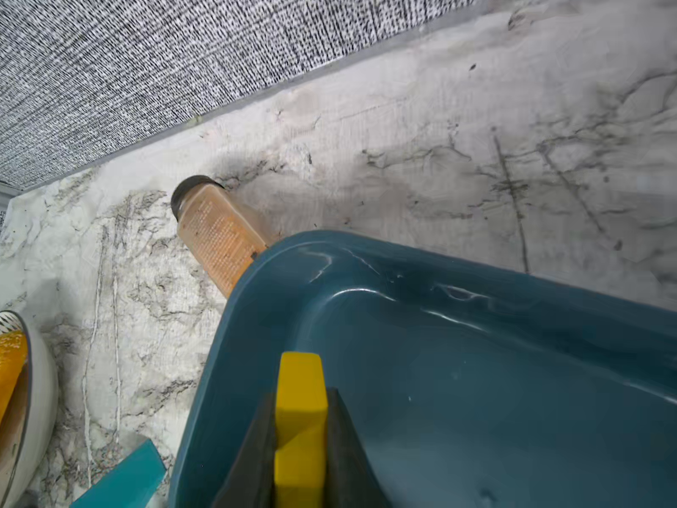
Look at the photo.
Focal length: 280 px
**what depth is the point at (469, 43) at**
18.6 centimeters.

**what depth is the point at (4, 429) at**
27.5 centimeters.

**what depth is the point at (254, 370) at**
14.8 centimeters.

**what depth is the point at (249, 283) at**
13.2 centimeters.

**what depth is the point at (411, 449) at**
15.0 centimeters.

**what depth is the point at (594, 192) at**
15.0 centimeters.

